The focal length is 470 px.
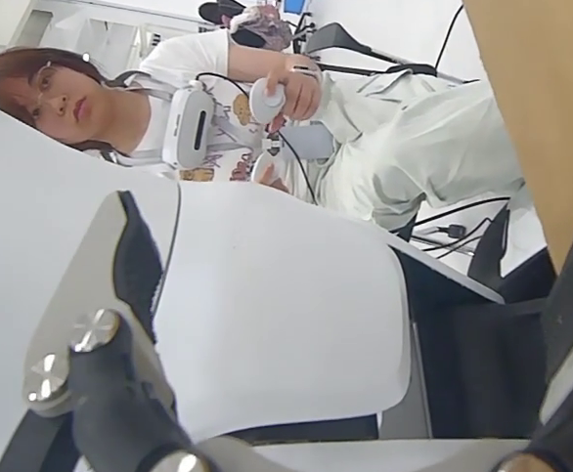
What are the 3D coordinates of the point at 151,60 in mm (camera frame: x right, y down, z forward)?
(-303, -386, 1048)

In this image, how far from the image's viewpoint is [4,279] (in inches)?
11.35

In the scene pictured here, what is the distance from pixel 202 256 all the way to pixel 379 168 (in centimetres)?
43.7

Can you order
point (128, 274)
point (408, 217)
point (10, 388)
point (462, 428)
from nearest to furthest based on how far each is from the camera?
1. point (128, 274)
2. point (10, 388)
3. point (462, 428)
4. point (408, 217)

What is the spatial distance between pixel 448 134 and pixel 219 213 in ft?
1.394

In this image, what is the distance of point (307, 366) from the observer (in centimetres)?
32.7

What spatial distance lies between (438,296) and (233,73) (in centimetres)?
70.5

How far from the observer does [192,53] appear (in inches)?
41.34

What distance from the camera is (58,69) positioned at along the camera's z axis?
0.859m

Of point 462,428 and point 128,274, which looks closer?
point 128,274

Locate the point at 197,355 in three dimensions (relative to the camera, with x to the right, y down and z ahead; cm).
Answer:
(-5.4, 7.2, 30.7)

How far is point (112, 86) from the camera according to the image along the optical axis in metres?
0.961

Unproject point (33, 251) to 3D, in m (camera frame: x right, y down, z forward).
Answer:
(-0.145, 0.008, 0.297)

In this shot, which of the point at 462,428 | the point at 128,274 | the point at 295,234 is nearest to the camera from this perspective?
the point at 128,274

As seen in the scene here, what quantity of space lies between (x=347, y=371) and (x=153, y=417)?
0.276 m

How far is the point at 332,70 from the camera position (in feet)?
3.490

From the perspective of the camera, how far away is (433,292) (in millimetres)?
598

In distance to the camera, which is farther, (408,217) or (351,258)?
(408,217)

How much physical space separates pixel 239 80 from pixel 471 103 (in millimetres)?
573

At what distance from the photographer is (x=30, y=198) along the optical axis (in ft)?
1.011

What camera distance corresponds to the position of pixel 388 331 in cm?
35.7

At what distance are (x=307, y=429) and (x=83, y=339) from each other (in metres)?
0.281

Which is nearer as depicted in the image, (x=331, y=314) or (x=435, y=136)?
(x=331, y=314)
